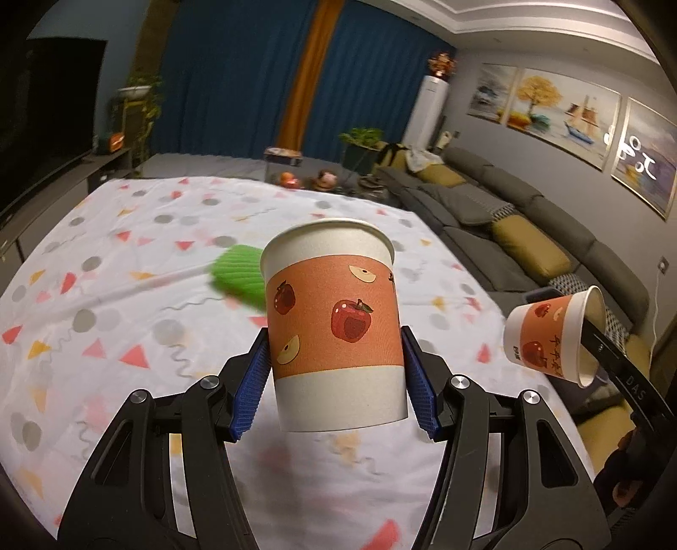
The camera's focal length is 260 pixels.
**Question:** How far does the camera sit from the point at column 251, row 60 in cm? No need to be exact.
**Answer:** 210cm from the camera.

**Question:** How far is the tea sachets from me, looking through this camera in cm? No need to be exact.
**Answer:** The camera can't see the tea sachets from here.

**Question:** At which pixel can you see the patterned tablecloth, and how far away, in cm?
**Answer:** column 127, row 262, 24cm

**Question:** Tell me if the point at column 325, row 457 is farther away than the upright apple-print paper cup.
**Answer:** Yes

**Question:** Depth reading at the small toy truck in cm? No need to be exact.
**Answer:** There isn't a small toy truck in this view.

